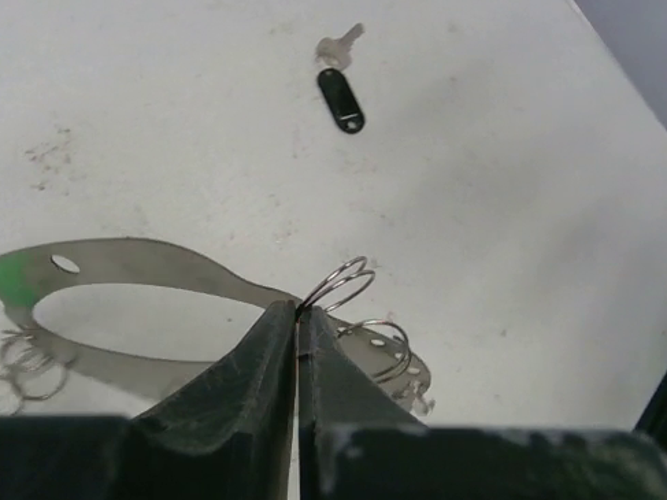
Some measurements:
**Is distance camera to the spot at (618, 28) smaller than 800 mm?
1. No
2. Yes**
2. Yes

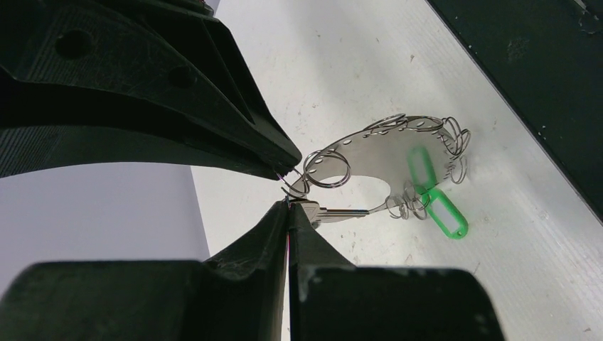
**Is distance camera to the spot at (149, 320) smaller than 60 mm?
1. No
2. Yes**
2. Yes

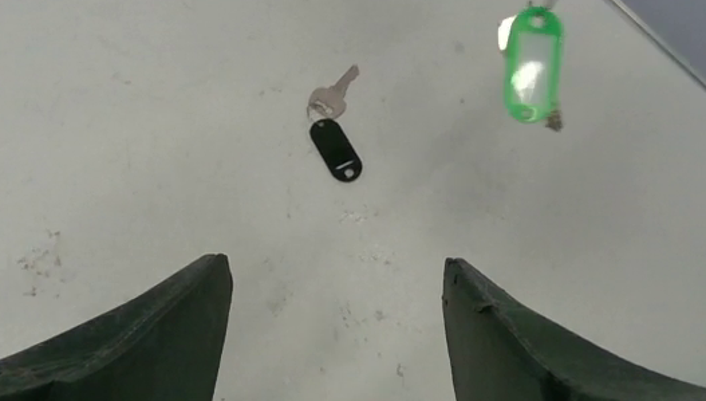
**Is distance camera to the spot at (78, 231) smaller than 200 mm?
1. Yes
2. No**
2. No

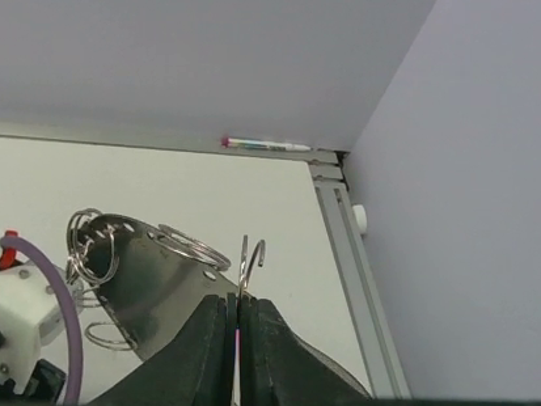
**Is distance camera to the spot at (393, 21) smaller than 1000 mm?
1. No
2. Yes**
2. Yes

